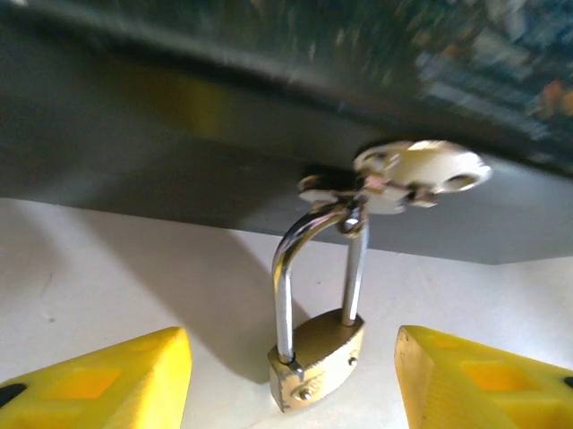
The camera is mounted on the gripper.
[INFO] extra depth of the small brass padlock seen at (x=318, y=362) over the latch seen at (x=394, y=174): 38 mm.
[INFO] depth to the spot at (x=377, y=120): 47 mm.
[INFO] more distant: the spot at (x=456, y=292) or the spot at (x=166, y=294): The spot at (x=456, y=292).
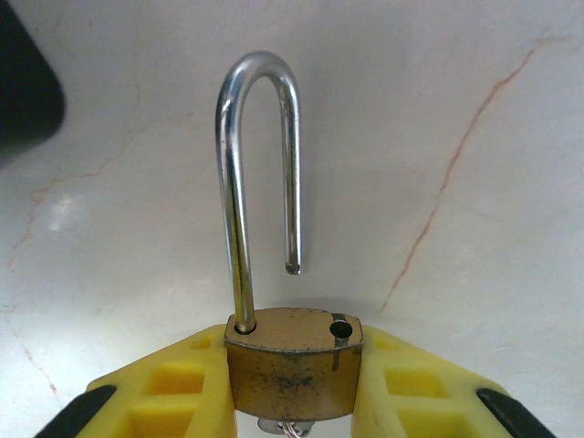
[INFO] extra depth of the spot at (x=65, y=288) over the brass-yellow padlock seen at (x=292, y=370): 34 mm.
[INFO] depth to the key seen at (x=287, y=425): 89 mm.
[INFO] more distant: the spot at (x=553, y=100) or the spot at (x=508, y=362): The spot at (x=508, y=362).
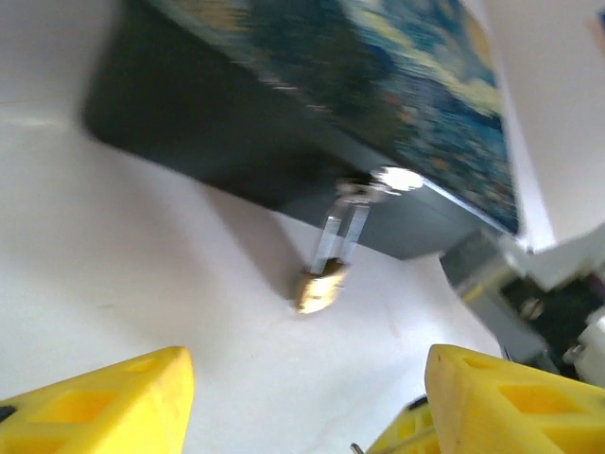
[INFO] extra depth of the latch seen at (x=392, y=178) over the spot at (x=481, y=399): 101 mm.
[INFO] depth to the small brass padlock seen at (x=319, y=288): 200 mm.
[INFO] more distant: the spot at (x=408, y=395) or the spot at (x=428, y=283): The spot at (x=428, y=283).
